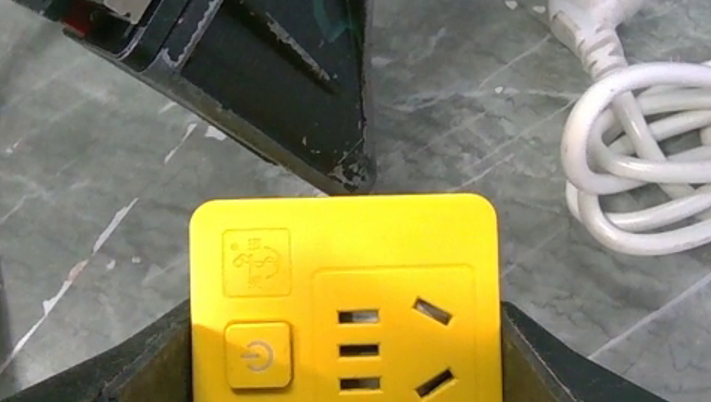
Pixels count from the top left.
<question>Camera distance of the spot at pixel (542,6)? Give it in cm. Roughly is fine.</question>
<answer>Roughly 25cm from the viewpoint.</answer>
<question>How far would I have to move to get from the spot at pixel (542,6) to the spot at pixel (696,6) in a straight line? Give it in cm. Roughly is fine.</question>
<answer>Estimated: 6cm.</answer>
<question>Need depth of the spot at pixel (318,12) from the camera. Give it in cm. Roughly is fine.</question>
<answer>I'd say 16cm.</answer>
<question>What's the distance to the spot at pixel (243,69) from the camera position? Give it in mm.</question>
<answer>Around 148mm.</answer>
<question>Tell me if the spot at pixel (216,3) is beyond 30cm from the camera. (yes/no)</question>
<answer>no</answer>
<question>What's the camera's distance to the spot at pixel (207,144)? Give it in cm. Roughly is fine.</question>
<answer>Estimated at 24cm.</answer>
